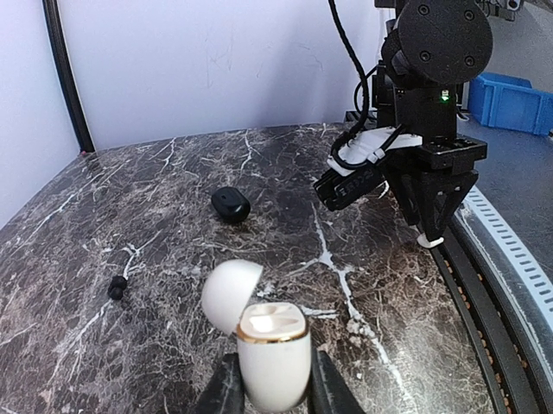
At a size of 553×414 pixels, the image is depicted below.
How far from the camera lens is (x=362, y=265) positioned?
27.7 cm

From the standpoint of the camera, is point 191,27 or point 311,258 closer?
point 311,258

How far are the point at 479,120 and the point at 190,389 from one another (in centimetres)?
76.1

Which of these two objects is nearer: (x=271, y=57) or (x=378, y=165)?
(x=378, y=165)

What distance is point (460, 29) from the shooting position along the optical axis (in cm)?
12.1

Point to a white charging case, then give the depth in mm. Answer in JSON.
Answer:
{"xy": [274, 358], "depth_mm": 72}

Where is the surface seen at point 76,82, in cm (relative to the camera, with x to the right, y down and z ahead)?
(-53.7, -35.1, 65.4)

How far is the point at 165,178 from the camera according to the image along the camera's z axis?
483 mm

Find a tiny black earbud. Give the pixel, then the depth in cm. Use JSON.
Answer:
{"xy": [116, 287], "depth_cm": 27.2}

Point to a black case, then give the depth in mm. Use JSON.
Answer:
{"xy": [231, 204], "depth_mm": 352}

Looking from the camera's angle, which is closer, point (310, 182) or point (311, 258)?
point (311, 258)

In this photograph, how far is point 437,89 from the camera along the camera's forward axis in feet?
0.636

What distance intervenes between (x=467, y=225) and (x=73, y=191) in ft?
2.151

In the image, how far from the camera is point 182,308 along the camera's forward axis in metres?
0.256

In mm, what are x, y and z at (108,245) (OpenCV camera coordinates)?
(-209, 48, 345)

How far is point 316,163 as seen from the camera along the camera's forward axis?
1.537 ft

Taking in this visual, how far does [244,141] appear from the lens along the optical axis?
577mm

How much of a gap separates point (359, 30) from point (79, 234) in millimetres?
679

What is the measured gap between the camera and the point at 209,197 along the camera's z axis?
41.4 centimetres

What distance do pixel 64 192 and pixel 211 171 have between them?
0.318 m
